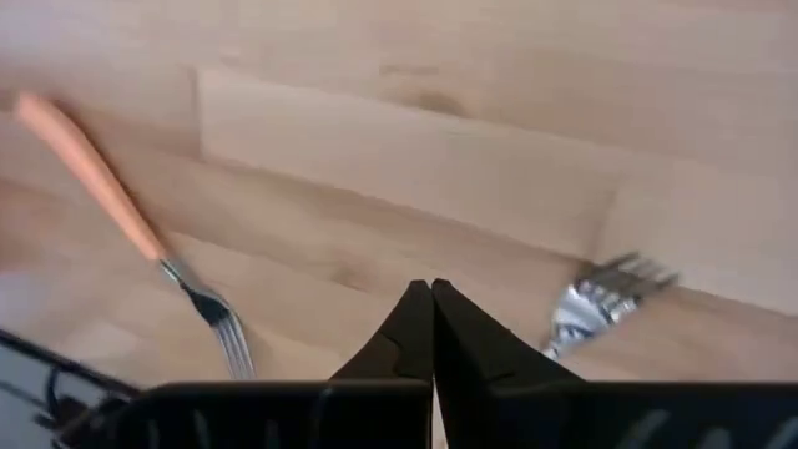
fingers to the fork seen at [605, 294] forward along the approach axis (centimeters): 4.7
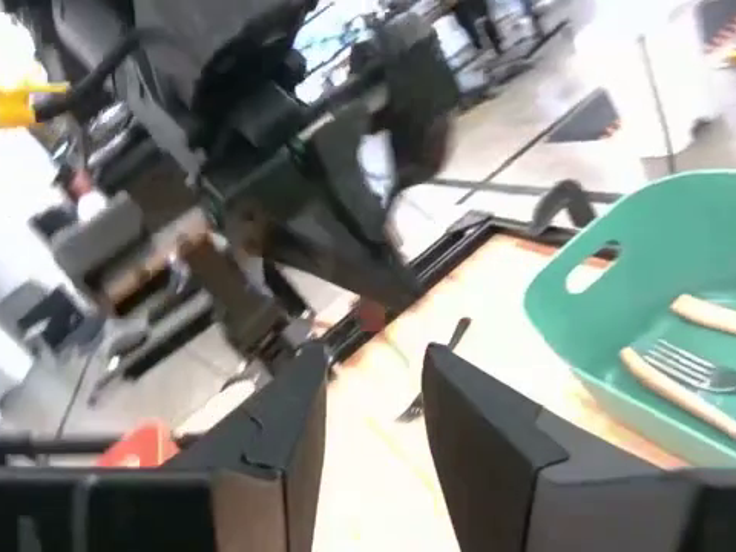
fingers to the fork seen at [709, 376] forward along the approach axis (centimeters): 22.9
